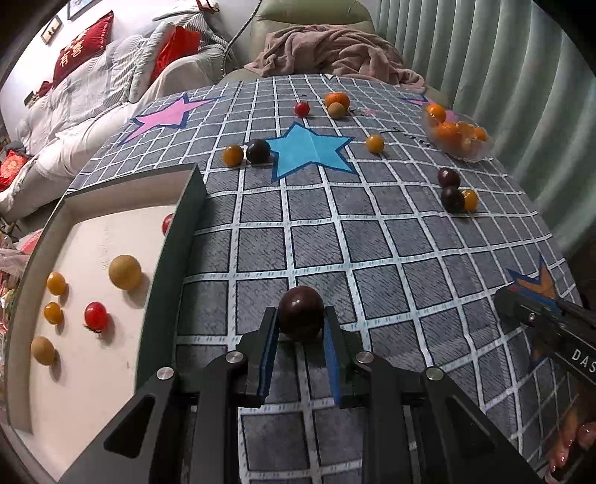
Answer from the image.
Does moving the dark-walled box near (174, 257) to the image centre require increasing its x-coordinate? Yes.
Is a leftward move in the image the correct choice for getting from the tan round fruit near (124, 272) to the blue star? No.
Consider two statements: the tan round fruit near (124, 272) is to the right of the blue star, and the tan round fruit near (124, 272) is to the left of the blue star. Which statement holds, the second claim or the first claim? The second claim.
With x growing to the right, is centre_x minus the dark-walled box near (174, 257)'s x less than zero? No.
